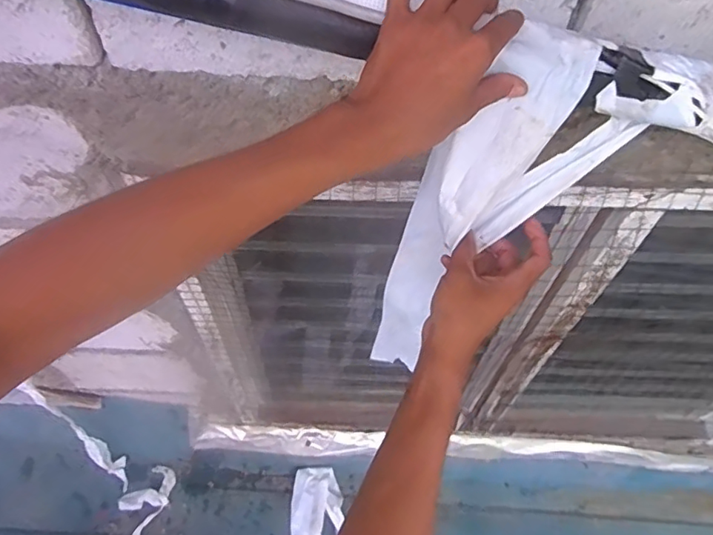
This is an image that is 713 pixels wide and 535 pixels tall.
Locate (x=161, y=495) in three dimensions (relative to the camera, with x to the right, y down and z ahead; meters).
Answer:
(-0.460, 0.532, 1.278)

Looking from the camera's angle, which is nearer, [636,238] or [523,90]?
[523,90]

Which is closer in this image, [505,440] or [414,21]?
[414,21]

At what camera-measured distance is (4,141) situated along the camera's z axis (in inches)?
21.76

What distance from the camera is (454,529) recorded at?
4.738 ft

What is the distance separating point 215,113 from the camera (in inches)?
20.66

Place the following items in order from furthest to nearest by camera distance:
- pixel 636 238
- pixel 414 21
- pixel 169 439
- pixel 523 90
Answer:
1. pixel 169 439
2. pixel 636 238
3. pixel 523 90
4. pixel 414 21

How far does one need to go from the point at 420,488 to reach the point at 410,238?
27.3 cm

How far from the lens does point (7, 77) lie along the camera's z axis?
0.48 m

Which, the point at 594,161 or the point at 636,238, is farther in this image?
the point at 636,238

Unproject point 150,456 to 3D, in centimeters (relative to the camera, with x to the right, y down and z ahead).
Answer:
(-50.3, 45.9, 132.2)

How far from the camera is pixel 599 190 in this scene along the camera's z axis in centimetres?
59.8

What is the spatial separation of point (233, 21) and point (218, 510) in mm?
1240

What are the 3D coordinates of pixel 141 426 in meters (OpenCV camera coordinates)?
(-0.518, 0.379, 1.295)

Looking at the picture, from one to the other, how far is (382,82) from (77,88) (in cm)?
32.6

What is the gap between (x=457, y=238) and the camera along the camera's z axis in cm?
48.4

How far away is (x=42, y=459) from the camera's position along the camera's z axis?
4.060 ft

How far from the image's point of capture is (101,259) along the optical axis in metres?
0.28

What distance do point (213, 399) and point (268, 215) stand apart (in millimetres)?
967

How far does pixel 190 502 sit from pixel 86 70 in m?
1.11

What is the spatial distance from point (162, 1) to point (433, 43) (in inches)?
7.37

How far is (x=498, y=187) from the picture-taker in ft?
1.48

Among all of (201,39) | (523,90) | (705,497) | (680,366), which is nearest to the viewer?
(523,90)
